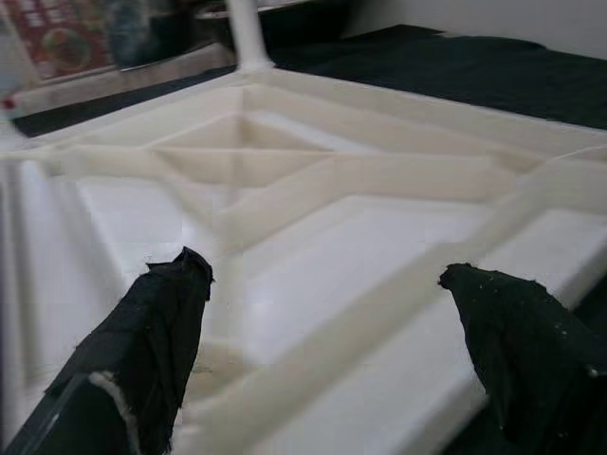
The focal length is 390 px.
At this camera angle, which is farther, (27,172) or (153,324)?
(27,172)

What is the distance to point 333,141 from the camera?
1.118 feet

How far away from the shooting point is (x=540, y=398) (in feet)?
0.217

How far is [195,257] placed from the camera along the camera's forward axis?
0.319ft

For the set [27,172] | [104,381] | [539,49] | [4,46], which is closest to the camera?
[104,381]

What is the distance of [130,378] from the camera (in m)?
0.061

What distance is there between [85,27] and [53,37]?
0.069 metres

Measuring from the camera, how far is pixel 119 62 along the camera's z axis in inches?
33.87

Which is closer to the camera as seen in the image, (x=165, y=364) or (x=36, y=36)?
(x=165, y=364)

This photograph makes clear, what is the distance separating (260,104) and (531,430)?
1.423 feet

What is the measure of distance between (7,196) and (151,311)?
290mm

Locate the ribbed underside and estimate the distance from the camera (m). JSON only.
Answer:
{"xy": [313, 179], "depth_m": 0.252}

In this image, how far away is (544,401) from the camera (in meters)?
0.065

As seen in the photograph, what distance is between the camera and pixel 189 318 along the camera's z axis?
0.087 meters

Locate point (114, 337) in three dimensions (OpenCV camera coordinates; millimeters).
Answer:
(-32, 19, 63)

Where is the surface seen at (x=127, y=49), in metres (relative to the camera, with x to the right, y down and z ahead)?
(-0.404, -0.396, 0.857)

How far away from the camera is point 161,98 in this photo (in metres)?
0.460
